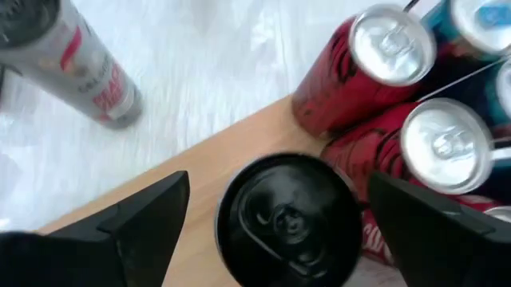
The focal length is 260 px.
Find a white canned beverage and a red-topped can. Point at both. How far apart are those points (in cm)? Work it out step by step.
White canned beverage: pixel (53, 50), depth: about 15.3 cm
Red-topped can: pixel (375, 60), depth: about 15.3 cm
Offset in the image plane: about 19.0 cm
Depth offset = 15.3 - 15.3 = 0.0 cm
Distance = sqrt(offset in the image plane^2 + depth offset^2) = sqrt(19.0^2 + 0.0^2) = 19.0 cm
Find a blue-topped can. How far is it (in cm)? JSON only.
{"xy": [469, 23], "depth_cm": 15.3}
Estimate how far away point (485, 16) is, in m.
0.156
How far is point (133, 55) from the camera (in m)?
0.311
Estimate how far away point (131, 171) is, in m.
0.283
